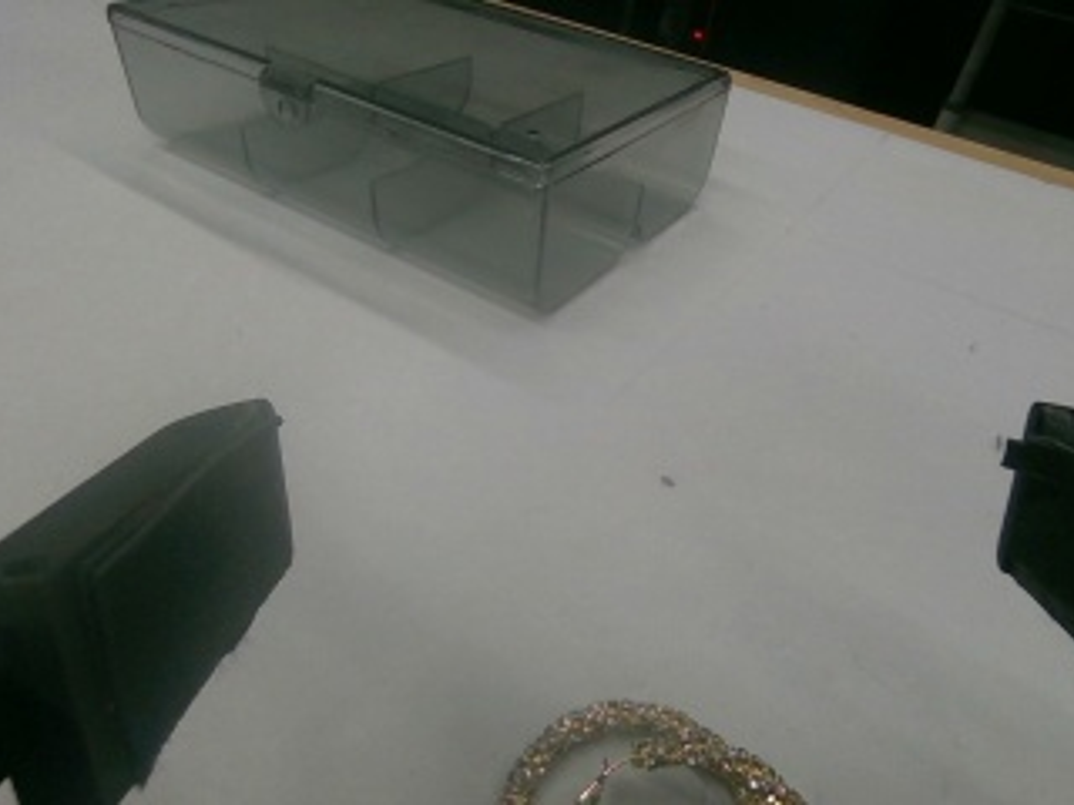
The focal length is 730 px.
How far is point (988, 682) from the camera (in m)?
0.142
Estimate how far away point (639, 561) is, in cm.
15.4
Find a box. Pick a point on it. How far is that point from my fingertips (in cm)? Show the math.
Where the fingertips would meet: pixel (640, 444), depth ≈ 11.2 cm
Box: pixel (481, 132), depth ≈ 19.2 cm
Forward = object depth - fingertip depth = 19.2 - 11.2 = 8.0 cm
Right of the fingertips ≈ -3.5 cm
Down from the fingertips ≈ -7.7 cm
Straight-line distance = √(forward² + right² + down²) = √(8.0² + (-3.5)² + (-7.7)²) = 11.6 cm
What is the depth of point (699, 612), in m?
0.147
